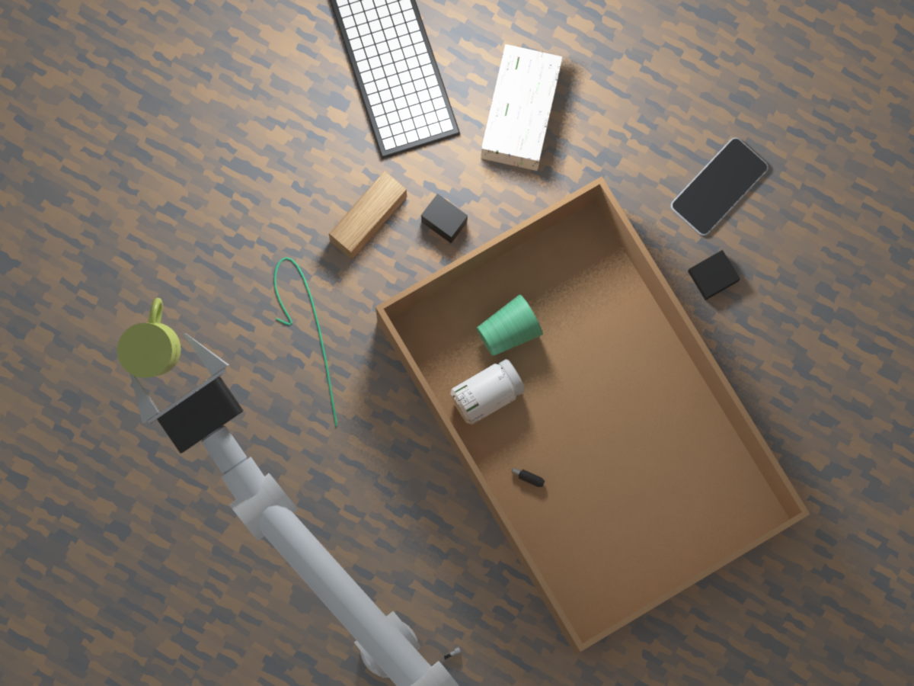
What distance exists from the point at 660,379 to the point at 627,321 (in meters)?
0.104

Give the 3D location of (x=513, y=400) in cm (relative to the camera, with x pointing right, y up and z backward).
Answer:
(8.8, -8.9, -357.2)

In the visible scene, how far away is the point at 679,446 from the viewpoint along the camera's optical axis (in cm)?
356.3

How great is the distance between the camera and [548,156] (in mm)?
3643

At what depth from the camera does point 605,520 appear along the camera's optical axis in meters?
3.542

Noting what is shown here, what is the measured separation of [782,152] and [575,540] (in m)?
0.701

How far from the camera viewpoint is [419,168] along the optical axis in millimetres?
3637

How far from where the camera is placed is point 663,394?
3577 millimetres

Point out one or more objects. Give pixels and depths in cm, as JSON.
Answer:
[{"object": "box", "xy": [714, 274], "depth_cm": 359.0}, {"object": "phone", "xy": [719, 187], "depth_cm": 362.9}]

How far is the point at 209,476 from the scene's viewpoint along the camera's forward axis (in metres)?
3.550

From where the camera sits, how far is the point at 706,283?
358.7 cm

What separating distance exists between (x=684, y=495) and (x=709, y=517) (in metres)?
0.051

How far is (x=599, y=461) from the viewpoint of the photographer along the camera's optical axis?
3558mm

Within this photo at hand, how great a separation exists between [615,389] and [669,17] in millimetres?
610

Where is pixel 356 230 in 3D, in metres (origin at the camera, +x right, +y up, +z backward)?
(-0.155, 0.174, -3.563)
